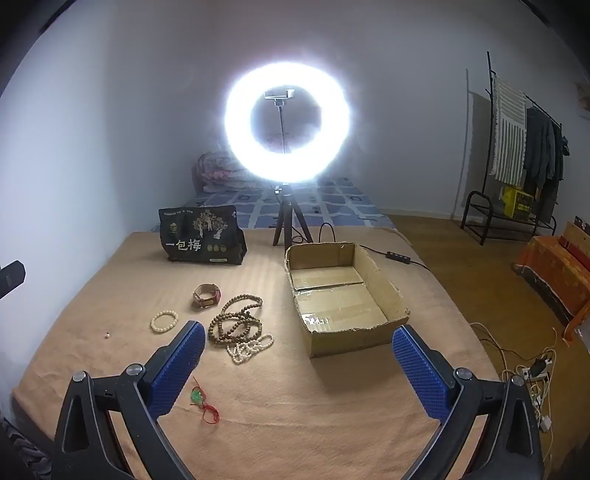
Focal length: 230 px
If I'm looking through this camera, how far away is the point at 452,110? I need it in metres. 1.34
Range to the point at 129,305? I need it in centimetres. 41
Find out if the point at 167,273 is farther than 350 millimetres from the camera yes
